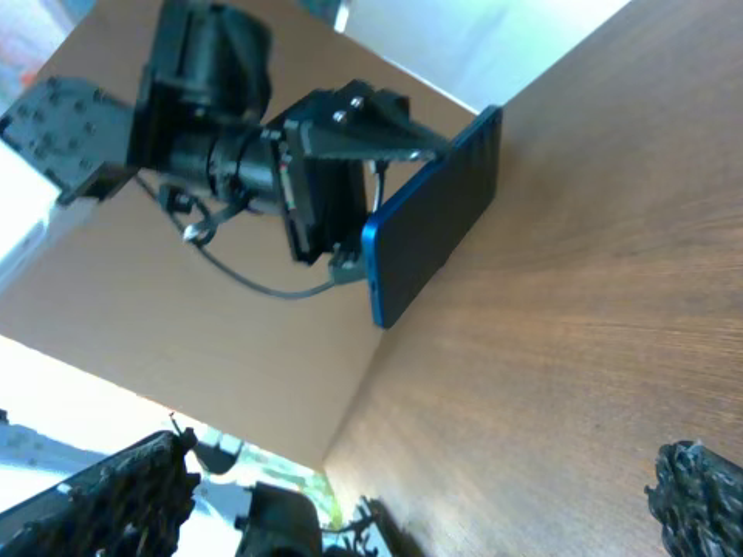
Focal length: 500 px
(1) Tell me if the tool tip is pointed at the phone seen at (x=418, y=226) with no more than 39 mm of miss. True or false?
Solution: true
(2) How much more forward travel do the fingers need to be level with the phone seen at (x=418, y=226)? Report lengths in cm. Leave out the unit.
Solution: 19.2
